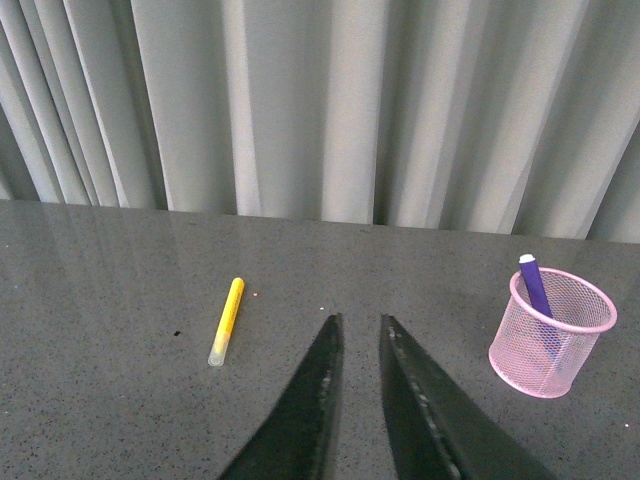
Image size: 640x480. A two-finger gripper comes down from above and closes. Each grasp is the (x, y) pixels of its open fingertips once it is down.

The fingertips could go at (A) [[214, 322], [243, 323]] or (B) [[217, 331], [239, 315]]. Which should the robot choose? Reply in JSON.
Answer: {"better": "A", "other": "too_narrow"}

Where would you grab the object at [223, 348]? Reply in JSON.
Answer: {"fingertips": [[214, 319], [245, 321]]}

